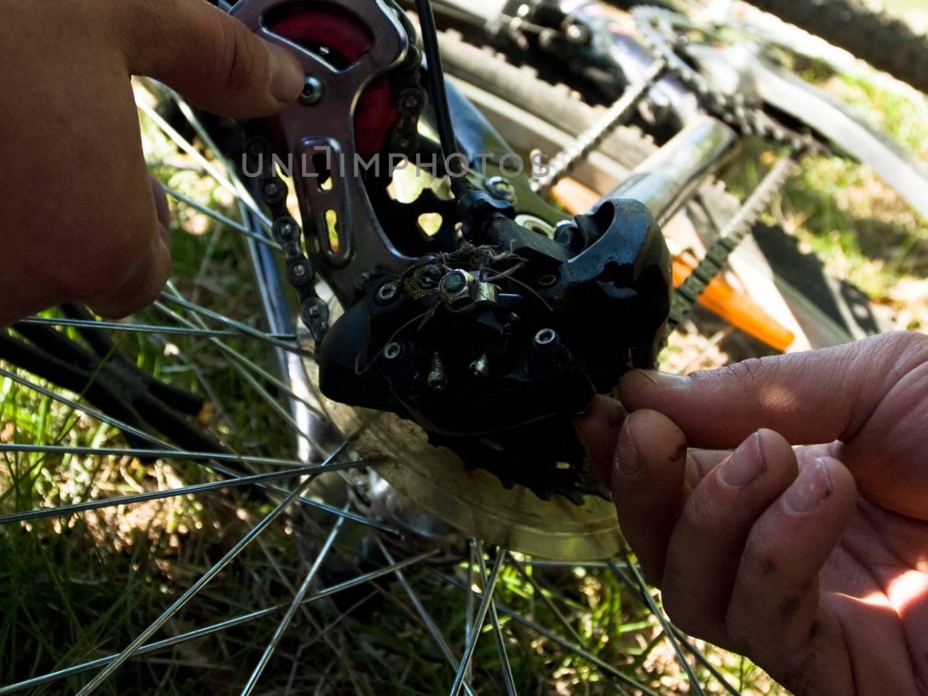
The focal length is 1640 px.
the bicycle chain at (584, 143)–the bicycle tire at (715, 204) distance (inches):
4.3
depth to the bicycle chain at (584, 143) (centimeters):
74.9
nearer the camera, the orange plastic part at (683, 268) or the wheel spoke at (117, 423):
wheel spoke
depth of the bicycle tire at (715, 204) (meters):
0.822
